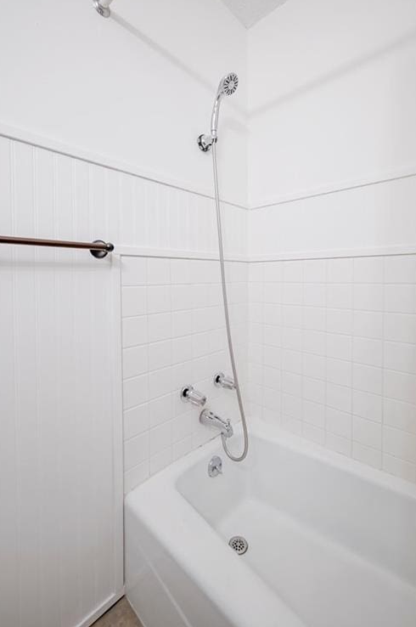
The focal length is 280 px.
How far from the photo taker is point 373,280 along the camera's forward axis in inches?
42.2

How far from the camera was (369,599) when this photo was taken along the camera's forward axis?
93cm

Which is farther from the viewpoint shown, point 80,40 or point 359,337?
point 359,337

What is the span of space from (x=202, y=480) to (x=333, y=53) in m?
1.85

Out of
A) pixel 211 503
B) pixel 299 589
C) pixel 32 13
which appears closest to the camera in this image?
pixel 32 13

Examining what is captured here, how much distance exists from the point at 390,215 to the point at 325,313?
1.43 feet

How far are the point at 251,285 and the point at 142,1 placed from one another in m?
1.17

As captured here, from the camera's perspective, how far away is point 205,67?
123cm

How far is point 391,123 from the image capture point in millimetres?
1012

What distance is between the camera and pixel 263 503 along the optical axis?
1.32m

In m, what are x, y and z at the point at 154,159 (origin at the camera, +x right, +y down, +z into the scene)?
(-0.20, -0.58, 1.07)

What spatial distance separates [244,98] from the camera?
4.68 feet

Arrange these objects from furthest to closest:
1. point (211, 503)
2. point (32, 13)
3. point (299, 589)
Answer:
point (211, 503), point (299, 589), point (32, 13)

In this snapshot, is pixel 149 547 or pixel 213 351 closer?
pixel 149 547

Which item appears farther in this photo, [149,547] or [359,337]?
[359,337]

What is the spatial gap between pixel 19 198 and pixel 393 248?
3.95ft

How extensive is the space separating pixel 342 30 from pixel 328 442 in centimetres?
170

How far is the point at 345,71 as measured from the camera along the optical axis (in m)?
1.11

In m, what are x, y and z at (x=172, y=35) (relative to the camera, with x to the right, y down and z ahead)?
(-0.14, -1.09, 1.12)

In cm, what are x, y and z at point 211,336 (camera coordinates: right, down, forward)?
(2, 10, 130)

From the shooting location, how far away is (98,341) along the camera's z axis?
3.04ft

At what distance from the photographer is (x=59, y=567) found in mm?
861

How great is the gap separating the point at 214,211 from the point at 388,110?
74cm
